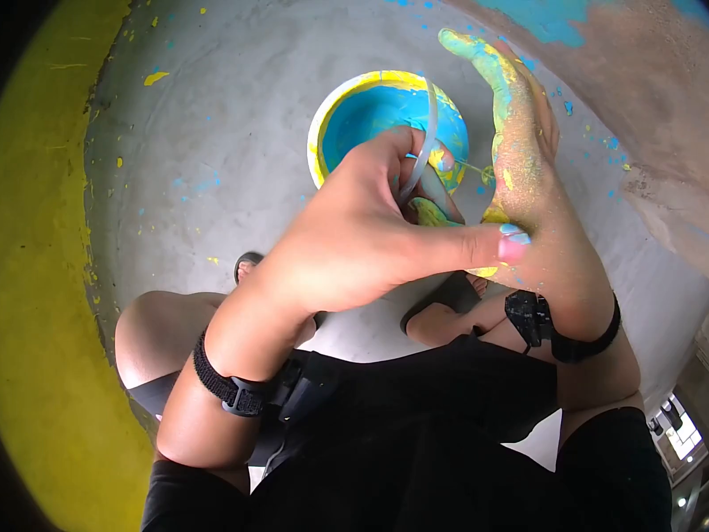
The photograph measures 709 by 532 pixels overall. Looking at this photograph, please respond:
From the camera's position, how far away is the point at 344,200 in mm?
133

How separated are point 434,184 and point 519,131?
71mm

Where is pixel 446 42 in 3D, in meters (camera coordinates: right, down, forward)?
(0.044, -0.116, 0.099)

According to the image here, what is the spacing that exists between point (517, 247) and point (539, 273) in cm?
3.7

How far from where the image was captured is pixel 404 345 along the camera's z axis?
0.770m

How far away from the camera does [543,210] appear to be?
0.392 feet

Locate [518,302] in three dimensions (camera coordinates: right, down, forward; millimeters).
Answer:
(147, 33, 212)

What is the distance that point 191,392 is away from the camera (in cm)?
15.8

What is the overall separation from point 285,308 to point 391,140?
0.111 meters

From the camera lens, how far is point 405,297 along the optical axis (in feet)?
2.285

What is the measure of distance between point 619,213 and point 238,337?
104.7cm

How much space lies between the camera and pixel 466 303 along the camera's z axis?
645mm

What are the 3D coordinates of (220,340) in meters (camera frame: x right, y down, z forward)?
(-0.082, 0.045, 0.147)

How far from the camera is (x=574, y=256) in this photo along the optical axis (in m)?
0.123

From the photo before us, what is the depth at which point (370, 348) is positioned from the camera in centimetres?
78.4

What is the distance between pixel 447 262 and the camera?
11.7cm

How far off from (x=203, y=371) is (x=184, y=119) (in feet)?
2.000
